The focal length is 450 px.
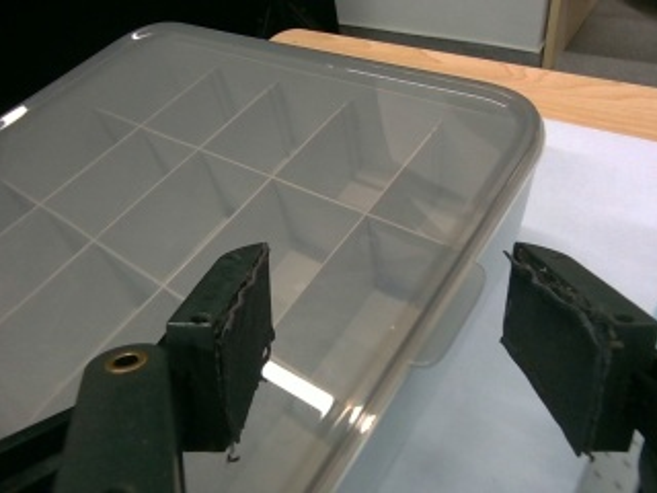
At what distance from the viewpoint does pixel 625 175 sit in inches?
10.29

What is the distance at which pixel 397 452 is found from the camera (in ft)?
0.626

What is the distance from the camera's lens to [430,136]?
234 millimetres

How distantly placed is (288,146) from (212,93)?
0.090 meters

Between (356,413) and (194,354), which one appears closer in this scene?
(194,354)

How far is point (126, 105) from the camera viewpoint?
0.326m

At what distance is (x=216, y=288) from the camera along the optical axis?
0.080m

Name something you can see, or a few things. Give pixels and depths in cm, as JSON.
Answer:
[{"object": "box", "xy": [173, 155], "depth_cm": 28.0}]

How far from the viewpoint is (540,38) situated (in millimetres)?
1250

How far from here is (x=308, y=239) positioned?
0.214m

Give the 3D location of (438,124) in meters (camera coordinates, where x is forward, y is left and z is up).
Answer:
(0.238, -0.060, 0.066)

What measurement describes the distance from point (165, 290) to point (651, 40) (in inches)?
64.50

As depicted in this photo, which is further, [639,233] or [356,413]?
[639,233]

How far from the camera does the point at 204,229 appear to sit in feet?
0.770

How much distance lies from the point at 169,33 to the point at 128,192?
0.150 metres

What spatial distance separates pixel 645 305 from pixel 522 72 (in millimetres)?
247

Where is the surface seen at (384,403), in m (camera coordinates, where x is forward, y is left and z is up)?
(0.132, -0.017, -0.047)

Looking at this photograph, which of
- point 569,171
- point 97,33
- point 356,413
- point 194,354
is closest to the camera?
point 194,354
